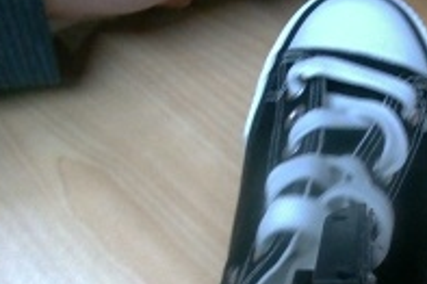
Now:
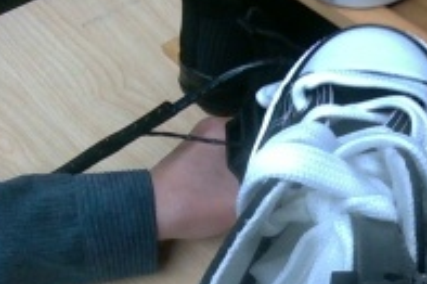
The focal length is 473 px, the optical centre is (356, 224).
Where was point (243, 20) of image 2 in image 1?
out of view
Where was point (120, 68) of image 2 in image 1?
out of view
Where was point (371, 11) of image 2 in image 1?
out of view
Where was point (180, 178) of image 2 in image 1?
out of view
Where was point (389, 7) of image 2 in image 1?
out of view
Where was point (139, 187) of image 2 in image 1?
out of view
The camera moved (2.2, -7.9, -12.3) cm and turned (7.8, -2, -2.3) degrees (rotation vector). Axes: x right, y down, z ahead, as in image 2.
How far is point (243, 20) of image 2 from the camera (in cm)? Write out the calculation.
Match in image 1: out of view, so can't triangulate
Depth: about 32.5 cm
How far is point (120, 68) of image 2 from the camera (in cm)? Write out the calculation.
Match in image 1: out of view, so can't triangulate
Depth: about 48.9 cm
